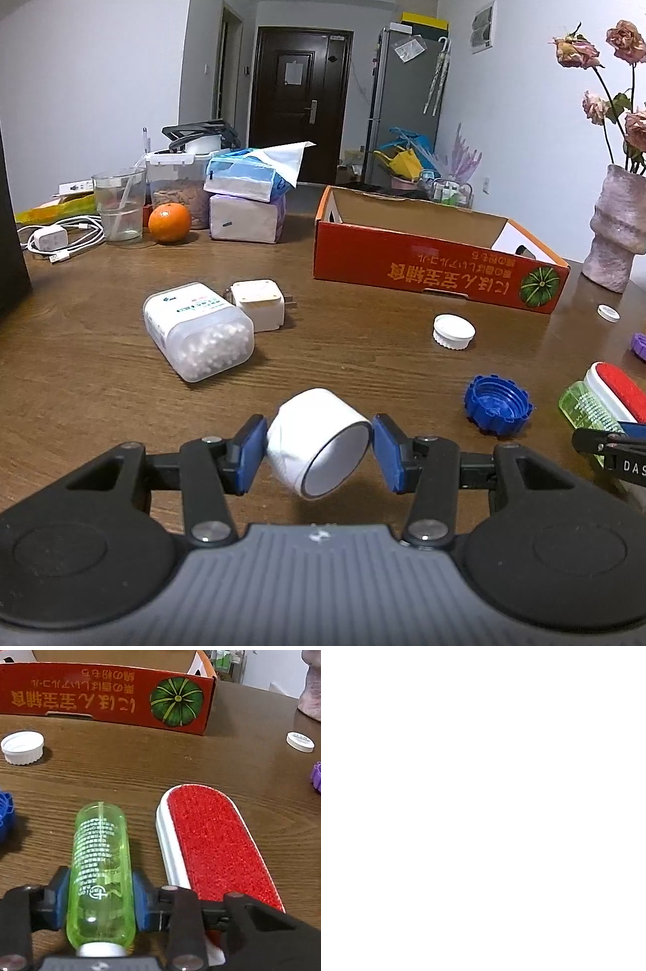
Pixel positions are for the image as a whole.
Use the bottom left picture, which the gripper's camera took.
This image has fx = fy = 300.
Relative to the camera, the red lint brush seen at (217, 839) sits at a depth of 17.0 centimeters.
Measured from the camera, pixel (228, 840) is 17.2 centimeters away.
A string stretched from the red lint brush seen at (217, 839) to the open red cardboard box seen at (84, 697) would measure 23.6 centimeters.
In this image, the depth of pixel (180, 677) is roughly 29.6 centimeters.
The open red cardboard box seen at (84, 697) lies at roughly 31.7 centimeters from the camera.
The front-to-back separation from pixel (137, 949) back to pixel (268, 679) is 128.0 centimeters.
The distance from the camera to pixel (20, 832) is 18.8 centimeters.
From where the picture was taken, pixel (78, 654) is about 48.2 centimeters away.
